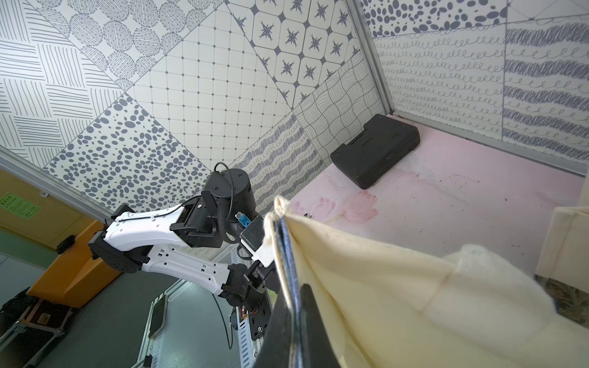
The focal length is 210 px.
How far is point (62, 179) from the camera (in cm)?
60.4
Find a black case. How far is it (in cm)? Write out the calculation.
Location: (387, 139)
Opposite edges: (345, 174), (404, 123)
Span in pixels = sqrt((404 - 345)^2 + (174 - 123)^2) = 78 px
Physical span ≈ 23.3 cm
Depth = focal length * physical span / span in pixels = 210 * 23.3 / 78 = 62.7 cm
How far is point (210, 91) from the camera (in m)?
0.624
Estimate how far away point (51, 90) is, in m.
0.512
